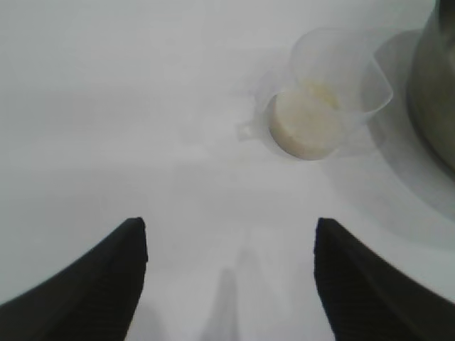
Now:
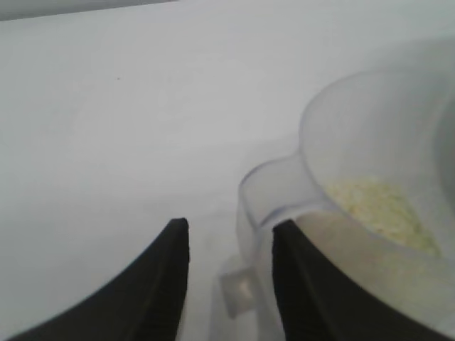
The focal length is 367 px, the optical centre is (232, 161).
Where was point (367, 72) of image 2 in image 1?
[343, 12]
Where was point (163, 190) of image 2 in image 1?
[204, 71]
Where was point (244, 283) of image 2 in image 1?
[247, 128]
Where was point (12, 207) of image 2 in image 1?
[114, 66]
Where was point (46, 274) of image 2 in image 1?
[142, 107]
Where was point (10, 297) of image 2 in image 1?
[125, 115]
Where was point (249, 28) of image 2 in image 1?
out of view
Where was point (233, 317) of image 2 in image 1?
[240, 142]
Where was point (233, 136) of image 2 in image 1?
[248, 44]
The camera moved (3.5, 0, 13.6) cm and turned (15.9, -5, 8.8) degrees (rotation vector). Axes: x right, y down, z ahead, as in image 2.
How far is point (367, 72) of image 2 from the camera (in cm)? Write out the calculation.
In image 1: (343, 12)
Lens distortion: small
With the camera's turn undone = (343, 12) rotated by (-15.9, 5, -8.8) degrees = (353, 102)
Disparity in y = 102 - 72 = 30 px
Pixels from centre = 102 - 161 = -59 px
Depth = (focal length × move down - pixels from centre × move ahead) / disparity = (367 × 0 - (-59) × 13.6) / 30 = (0 - (-802.4)) / 30 = 802.4 / 30 = 26.7 cm
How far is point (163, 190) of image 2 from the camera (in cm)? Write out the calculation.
In image 1: (204, 71)
Lens distortion: small
With the camera's turn undone = (204, 71) rotated by (-15.9, 5, -8.8) degrees = (231, 177)
Disparity in x = 231 - 163 = 68 px
Pixels from centre = 231 - 232 = -1 px
Depth = (focal length × move right - pixels from centre × move ahead) / disparity = (367 × 3.5 - (-1) × 13.6) / 68 = (1284.5 - (-13.6)) / 68 = 1298.1 / 68 = 19.1 cm
